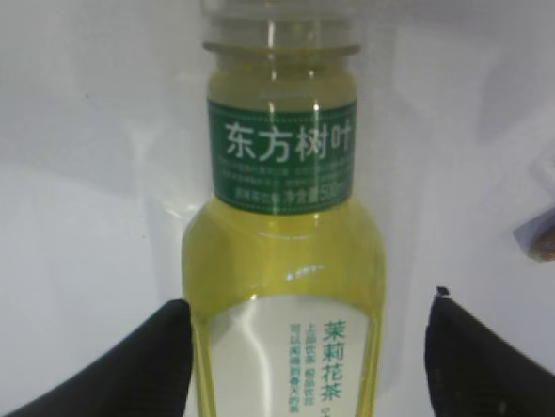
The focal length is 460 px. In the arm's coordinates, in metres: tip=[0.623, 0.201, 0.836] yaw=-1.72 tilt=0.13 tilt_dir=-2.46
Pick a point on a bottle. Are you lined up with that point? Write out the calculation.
Bottle: at (283, 254)
Spot straight below the gripper: (309, 325)
Gap right in the picture ≈ -0.007 m
Gap up in the picture ≈ 0.018 m
Picture right, in the arm's axes = (cos(yaw), sin(yaw)) = (cos(-1.72), sin(-1.72)) = (-0.149, -0.989)
Picture up, in the arm's axes = (-sin(yaw), cos(yaw)) = (0.989, -0.149)
Move = gap right * picture right + gap up * picture up = -0.007 * (-0.149, -0.989) + 0.018 * (0.989, -0.149) = (0.019, 0.004) m
Target = tip + move = (0.623, 0.201) + (0.019, 0.004) = (0.642, 0.205) m
Length of the move = sqrt(0.019^2 + 0.004^2) = 0.019 m
Lined up (within 0.02 m)? 0.019 < 0.02, so yes
